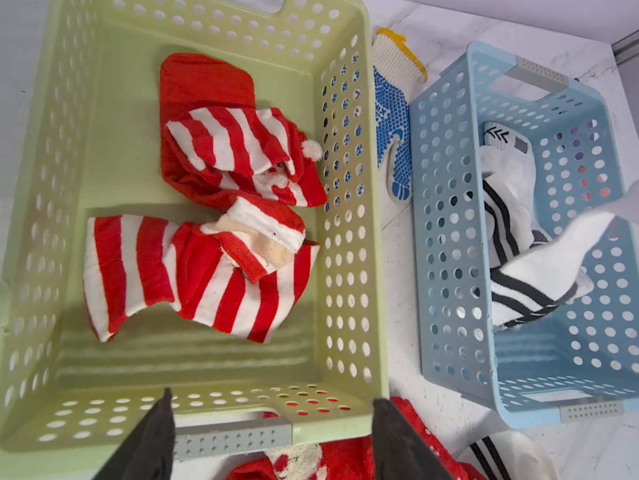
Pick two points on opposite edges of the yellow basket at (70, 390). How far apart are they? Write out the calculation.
True span ≈ 21.0 cm
Edge pixels: (14, 204), (377, 204)
Apparent span = 377 - 14 = 363 px
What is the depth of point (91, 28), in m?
0.246
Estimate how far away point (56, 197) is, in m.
0.202
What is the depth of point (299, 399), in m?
0.229
